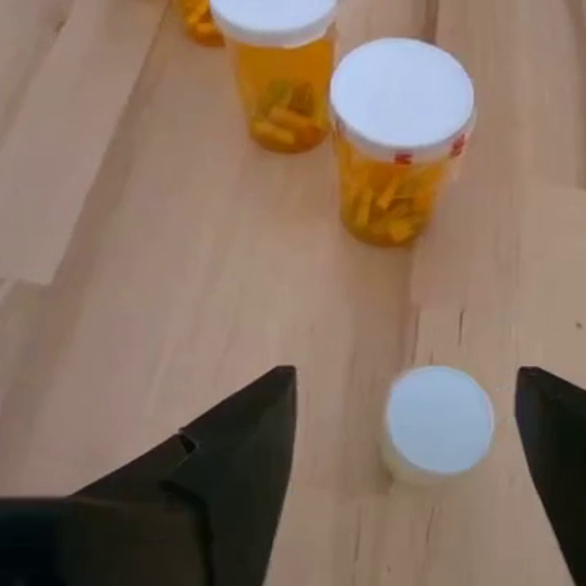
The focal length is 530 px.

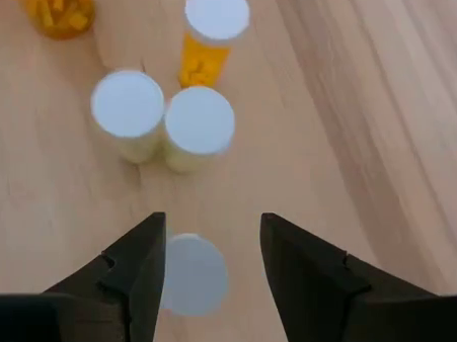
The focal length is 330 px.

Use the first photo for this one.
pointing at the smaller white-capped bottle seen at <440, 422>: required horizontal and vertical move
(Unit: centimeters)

right: 0.8, down: 1.8

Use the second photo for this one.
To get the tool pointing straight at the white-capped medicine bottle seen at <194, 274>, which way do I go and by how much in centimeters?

left: 0.8, down: 1.8

